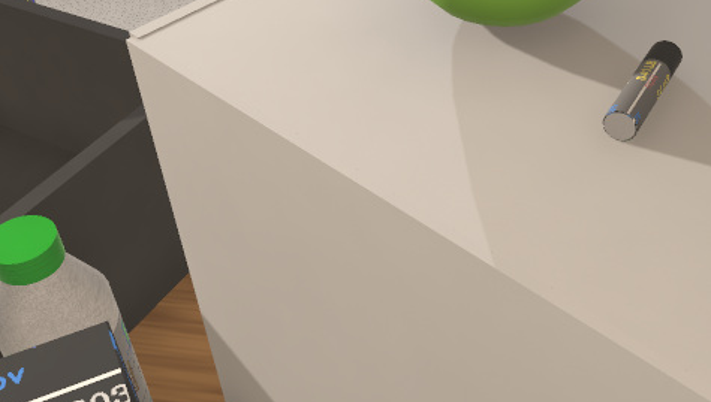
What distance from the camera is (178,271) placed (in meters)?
0.534

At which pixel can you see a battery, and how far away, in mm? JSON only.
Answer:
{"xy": [642, 91], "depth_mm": 257}

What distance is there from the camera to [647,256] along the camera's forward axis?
0.723ft

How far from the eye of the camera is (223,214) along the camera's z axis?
333 millimetres

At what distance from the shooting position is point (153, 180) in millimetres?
486

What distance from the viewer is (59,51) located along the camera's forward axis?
0.570 meters

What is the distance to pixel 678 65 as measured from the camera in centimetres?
27.6

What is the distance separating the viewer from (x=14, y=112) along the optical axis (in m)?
0.650

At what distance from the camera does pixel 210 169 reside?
32.1 cm
